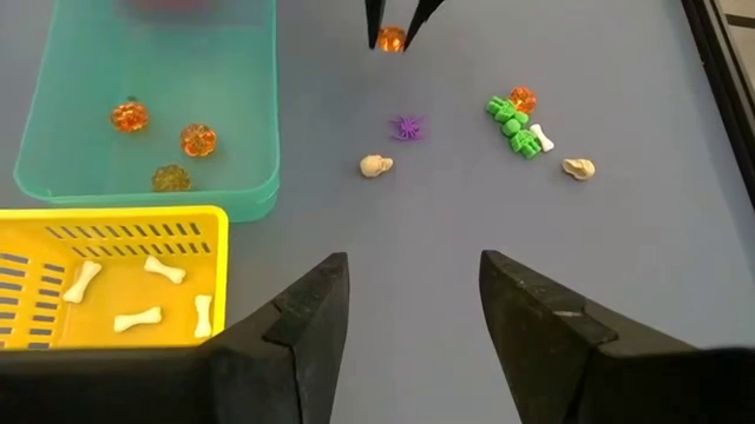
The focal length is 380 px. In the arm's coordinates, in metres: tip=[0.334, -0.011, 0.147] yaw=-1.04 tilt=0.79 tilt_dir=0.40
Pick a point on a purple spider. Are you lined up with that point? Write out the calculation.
Purple spider: pixel (408, 127)
Spot straight below the gripper: (359, 337)
Error right in the picture ≈ 0.034 m
Error up in the picture ≈ 0.156 m
Picture right, in the arm's axes = (cos(yaw), sin(yaw)) = (cos(-1.04), sin(-1.04)) = (0.506, -0.862)
Picture up, in the arm's axes = (-sin(yaw), cos(yaw)) = (0.862, 0.506)
Move = error right * picture right + error up * picture up = 0.034 * (0.506, -0.862) + 0.156 * (0.862, 0.506) = (0.152, 0.050) m
Target = tip + move = (0.334, -0.011) + (0.152, 0.050) = (0.486, 0.039) m
Length of the move = sqrt(0.152^2 + 0.050^2) = 0.160 m
Lined up (within 0.02 m)? 0.160 >= 0.02, so no
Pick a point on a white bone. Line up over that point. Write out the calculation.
White bone: pixel (542, 134)
Spot straight below the gripper: (359, 337)
Error right in the picture ≈ 0.146 m
Error up in the picture ≈ 0.161 m
Picture right, in the arm's axes = (cos(yaw), sin(yaw)) = (cos(-1.04), sin(-1.04)) = (0.506, -0.862)
Picture up, in the arm's axes = (-sin(yaw), cos(yaw)) = (0.862, 0.506)
Move = error right * picture right + error up * picture up = 0.146 * (0.506, -0.862) + 0.161 * (0.862, 0.506) = (0.213, -0.044) m
Target = tip + move = (0.334, -0.011) + (0.213, -0.044) = (0.547, -0.055) m
Length of the move = sqrt(0.213^2 + (-0.044)^2) = 0.217 m
Already lined up (within 0.02 m)? 0.217 >= 0.02, so no
